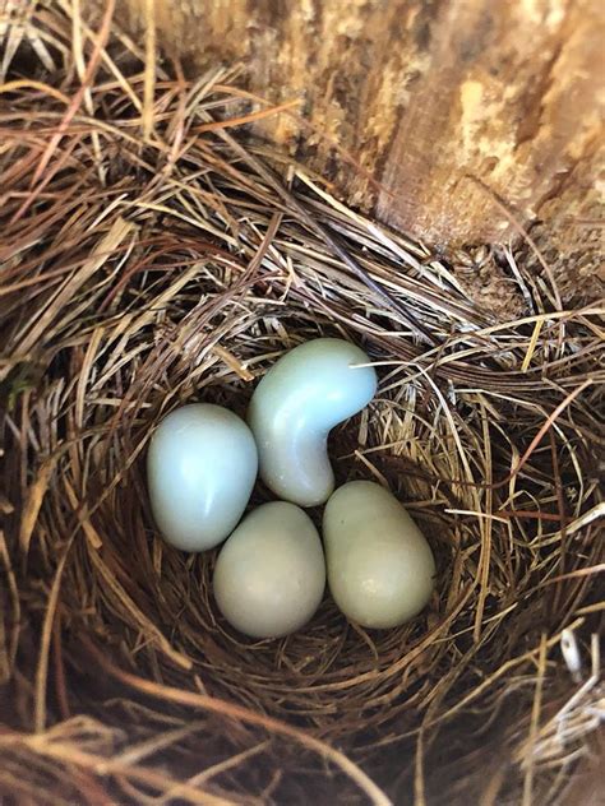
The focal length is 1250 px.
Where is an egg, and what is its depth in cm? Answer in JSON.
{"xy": [306, 415], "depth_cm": 17.1}
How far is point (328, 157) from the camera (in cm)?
16.1
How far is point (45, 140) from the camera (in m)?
0.150
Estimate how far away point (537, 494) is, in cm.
17.4
